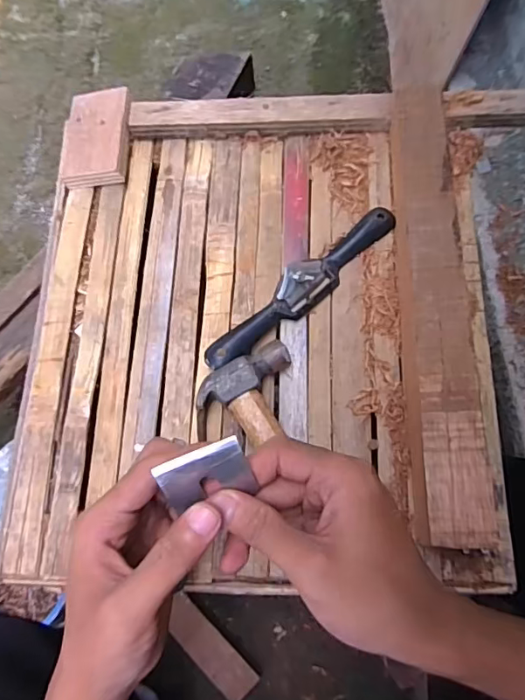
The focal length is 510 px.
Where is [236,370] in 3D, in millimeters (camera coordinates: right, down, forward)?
(-19, 17, 385)

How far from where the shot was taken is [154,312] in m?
0.432

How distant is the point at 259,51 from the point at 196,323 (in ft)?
2.789

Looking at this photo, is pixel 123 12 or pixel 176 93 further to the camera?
pixel 123 12

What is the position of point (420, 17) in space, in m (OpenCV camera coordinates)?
(0.279, -0.581, 0.927)

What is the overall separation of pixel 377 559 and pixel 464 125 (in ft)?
1.340

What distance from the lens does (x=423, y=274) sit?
1.199 feet

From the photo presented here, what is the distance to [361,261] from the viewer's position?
1.435ft

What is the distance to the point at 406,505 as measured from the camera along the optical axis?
1.192ft

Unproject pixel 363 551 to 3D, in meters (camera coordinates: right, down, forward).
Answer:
(0.044, 0.088, 0.216)

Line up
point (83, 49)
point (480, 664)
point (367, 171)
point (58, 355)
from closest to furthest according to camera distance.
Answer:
point (480, 664)
point (58, 355)
point (367, 171)
point (83, 49)

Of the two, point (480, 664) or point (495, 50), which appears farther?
point (495, 50)

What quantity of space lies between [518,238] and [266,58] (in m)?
0.636

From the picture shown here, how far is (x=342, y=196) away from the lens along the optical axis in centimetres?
45.9

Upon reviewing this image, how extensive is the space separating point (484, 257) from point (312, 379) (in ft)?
1.508

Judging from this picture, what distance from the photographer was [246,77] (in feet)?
3.187

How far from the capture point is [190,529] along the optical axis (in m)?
0.228

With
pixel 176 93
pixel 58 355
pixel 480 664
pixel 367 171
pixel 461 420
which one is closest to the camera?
pixel 480 664

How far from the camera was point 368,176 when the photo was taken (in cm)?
46.6

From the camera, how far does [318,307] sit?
0.428 meters

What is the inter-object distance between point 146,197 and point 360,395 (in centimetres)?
26.4

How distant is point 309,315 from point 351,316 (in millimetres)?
34

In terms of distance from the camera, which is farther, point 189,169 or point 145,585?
point 189,169
